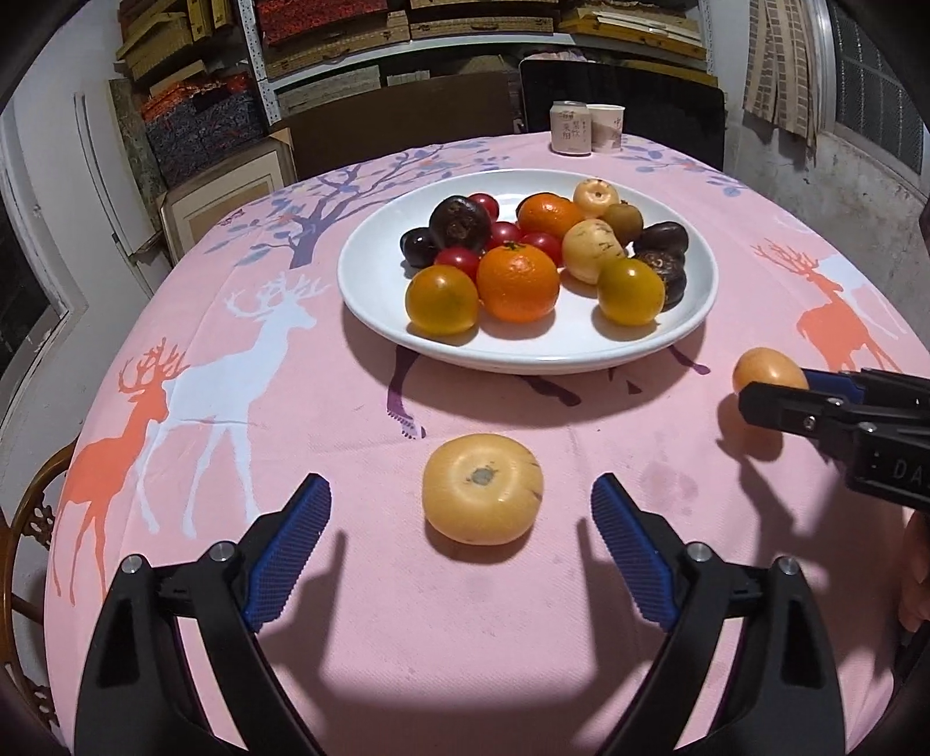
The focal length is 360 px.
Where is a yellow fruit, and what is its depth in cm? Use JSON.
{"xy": [482, 481], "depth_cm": 11.2}
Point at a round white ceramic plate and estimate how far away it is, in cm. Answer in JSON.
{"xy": [576, 339], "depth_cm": 18.3}
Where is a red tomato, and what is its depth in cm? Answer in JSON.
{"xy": [469, 258], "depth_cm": 20.2}
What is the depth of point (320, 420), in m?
0.18
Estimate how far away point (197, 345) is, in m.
0.23
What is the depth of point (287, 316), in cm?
24.3
